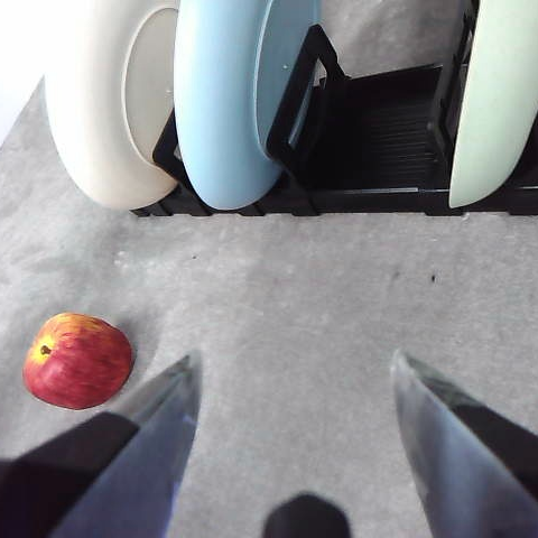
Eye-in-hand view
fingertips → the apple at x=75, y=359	28.9 cm
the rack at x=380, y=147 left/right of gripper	right
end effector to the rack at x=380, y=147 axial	26.1 cm
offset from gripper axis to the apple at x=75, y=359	left by 16.2 cm, down by 12.3 cm
